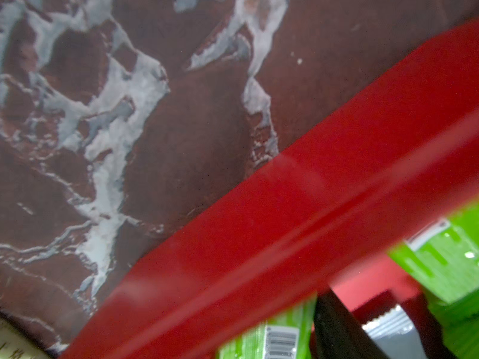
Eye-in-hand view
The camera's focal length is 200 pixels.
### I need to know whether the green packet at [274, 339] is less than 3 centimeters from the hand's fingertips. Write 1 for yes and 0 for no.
1

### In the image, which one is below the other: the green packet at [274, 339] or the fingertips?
the green packet at [274, 339]

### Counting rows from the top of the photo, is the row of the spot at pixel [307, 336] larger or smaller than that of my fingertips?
larger

